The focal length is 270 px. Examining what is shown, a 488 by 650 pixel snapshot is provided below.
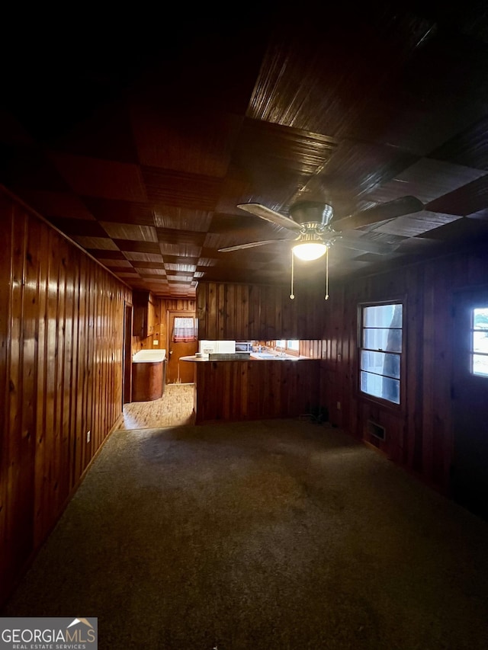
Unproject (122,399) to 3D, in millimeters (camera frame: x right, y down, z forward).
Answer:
(-2173, 1335, 4762)

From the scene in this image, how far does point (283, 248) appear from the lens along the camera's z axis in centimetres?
260

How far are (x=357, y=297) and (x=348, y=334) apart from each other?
59 cm

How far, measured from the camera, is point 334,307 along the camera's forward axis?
4.49 metres

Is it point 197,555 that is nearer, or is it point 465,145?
point 465,145

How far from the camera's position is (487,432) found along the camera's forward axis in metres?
2.28

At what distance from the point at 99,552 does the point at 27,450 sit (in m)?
0.86

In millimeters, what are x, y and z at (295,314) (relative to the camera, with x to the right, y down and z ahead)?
(932, -193, 4824)

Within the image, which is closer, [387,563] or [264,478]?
[387,563]

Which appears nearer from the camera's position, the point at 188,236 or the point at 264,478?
the point at 188,236

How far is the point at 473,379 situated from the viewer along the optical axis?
2.41m

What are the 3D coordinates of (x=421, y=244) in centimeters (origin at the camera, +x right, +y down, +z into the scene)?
(163, -73, 245)

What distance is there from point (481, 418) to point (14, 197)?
3.83 metres

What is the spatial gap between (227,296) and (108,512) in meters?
3.18

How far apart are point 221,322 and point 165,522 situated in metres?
2.86

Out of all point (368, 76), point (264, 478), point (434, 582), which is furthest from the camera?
point (264, 478)

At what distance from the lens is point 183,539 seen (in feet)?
6.42

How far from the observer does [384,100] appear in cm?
93

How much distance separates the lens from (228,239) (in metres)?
2.34

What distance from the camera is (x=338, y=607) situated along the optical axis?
1488 mm

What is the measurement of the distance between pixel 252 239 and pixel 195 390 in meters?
2.93

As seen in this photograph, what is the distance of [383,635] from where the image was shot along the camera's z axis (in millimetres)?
1366

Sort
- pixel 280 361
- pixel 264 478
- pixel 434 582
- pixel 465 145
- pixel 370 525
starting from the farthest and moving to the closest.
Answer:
pixel 280 361 → pixel 264 478 → pixel 370 525 → pixel 434 582 → pixel 465 145
